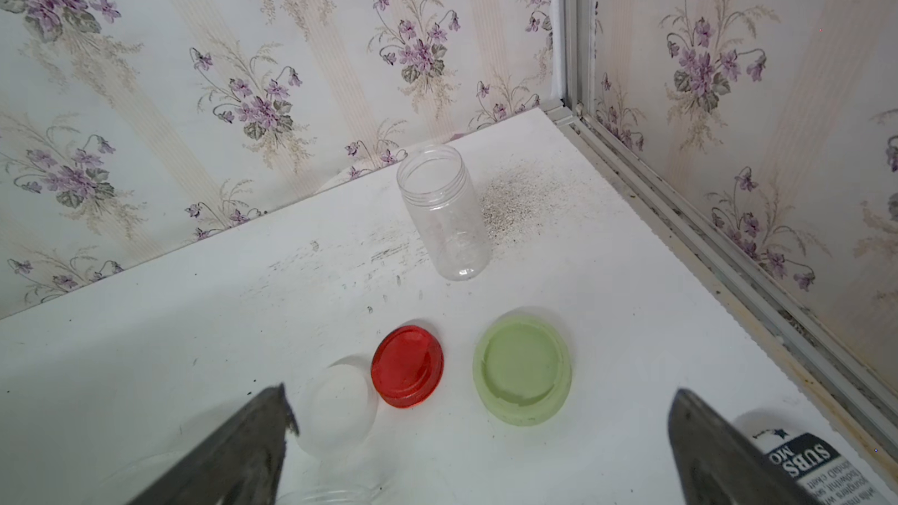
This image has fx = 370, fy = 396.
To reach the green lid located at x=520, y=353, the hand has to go right.
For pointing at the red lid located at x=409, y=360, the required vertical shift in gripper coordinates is down.
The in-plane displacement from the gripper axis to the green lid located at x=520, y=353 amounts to 3.7 centimetres right and 16.3 centimetres down.
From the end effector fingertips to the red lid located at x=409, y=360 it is 25.0 centimetres.
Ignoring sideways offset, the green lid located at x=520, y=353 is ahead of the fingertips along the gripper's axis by 16.6 centimetres.
